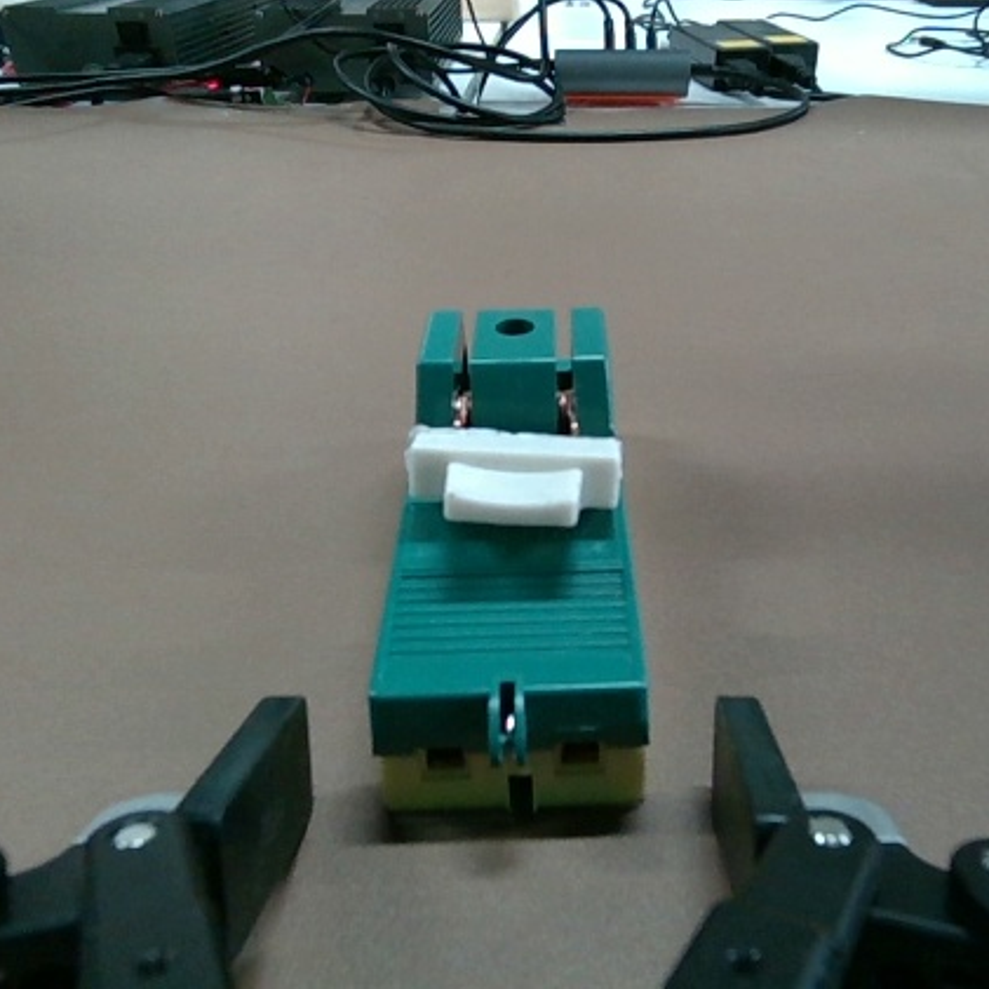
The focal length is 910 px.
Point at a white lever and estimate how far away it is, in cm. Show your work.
Position in the image: (510, 487)
Opposite edges: (408, 472), (619, 484)
Apparent size = √((619 - 408)² + (484 - 472)²) = 211 px
Actual size ≈ 3.8 cm
Depth = focal length × actual size / apparent size = 910 × 3.8 / 211 = 16.4 cm
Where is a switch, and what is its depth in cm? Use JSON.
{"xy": [510, 611], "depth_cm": 15.1}
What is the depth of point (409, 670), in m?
0.141
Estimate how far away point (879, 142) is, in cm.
52.5
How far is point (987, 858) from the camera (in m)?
0.105
